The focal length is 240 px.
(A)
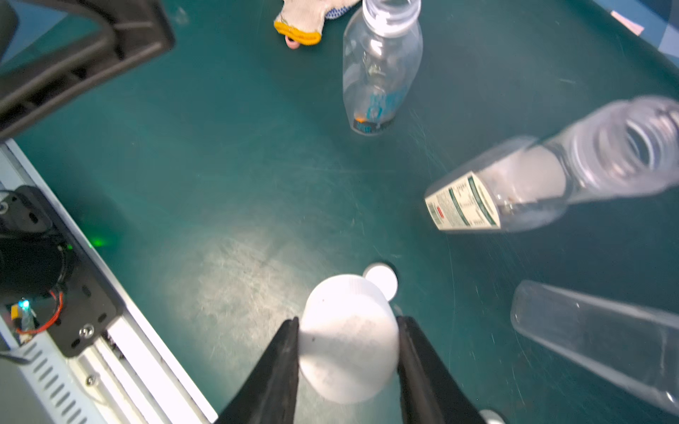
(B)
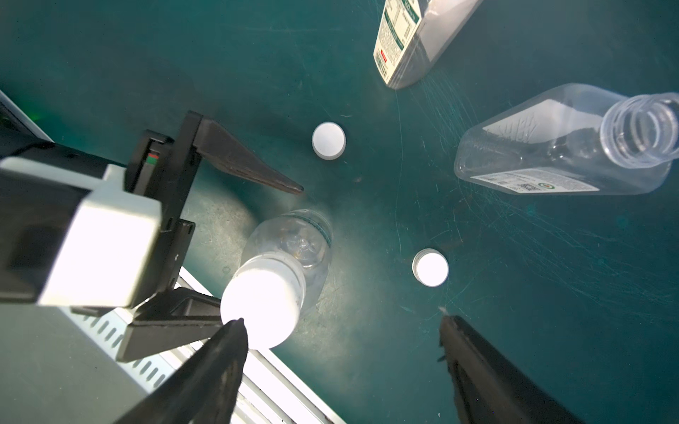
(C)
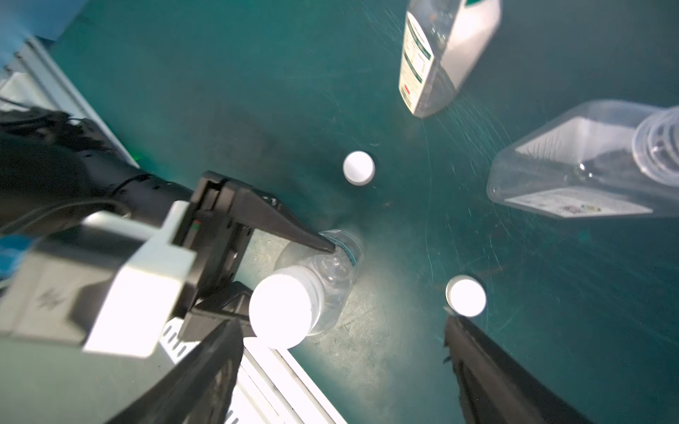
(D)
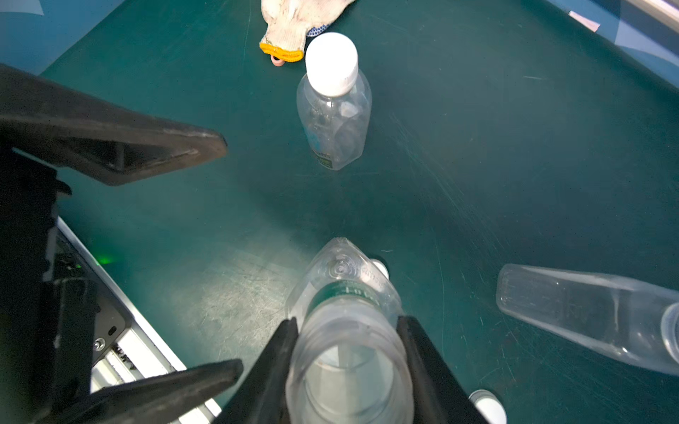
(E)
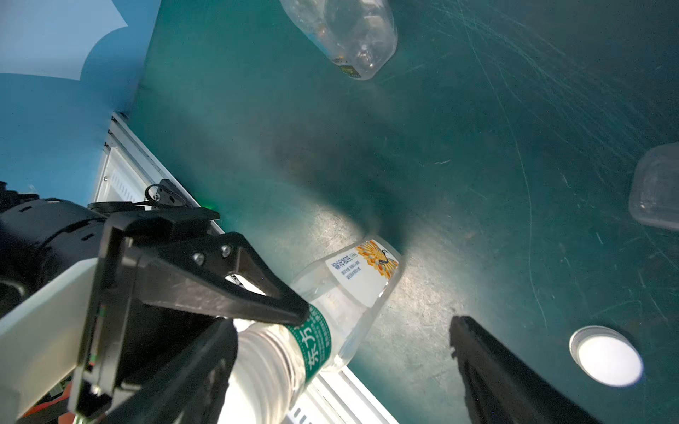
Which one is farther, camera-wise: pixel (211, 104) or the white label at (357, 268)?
Pixel (211, 104).
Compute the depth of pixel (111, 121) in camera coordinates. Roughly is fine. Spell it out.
Forty-nine centimetres.
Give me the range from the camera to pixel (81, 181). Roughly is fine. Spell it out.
Fifty centimetres.
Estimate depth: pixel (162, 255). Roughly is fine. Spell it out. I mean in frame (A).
Twenty-nine centimetres.
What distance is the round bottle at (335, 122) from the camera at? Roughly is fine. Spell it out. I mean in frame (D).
Twenty-one centimetres.
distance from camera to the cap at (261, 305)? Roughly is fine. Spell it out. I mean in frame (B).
Eleven centimetres.
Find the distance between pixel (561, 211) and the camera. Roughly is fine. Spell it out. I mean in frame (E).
Twenty-one centimetres.
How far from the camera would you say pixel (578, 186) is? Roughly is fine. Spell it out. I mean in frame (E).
Twenty centimetres.
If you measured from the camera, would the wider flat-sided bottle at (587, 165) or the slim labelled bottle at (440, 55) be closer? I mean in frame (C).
The wider flat-sided bottle.
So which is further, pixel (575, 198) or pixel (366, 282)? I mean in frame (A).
Pixel (575, 198).
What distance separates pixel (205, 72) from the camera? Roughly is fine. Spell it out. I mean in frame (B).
Twenty-eight centimetres.
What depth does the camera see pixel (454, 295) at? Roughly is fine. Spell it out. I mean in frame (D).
Thirty centimetres.
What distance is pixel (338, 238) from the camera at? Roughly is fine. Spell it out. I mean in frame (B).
Twenty-nine centimetres.
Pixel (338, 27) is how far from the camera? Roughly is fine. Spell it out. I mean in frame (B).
Twenty-nine centimetres.
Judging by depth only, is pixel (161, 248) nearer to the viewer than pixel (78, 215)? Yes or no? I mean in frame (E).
Yes.
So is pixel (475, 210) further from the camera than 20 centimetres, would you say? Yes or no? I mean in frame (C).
Yes.
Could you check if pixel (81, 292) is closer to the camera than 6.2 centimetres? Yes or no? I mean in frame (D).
No.
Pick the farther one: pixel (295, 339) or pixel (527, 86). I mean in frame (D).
Pixel (527, 86).
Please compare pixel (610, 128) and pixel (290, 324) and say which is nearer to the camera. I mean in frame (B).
Pixel (290, 324).
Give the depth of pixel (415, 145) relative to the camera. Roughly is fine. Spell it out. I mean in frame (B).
Twenty-nine centimetres.
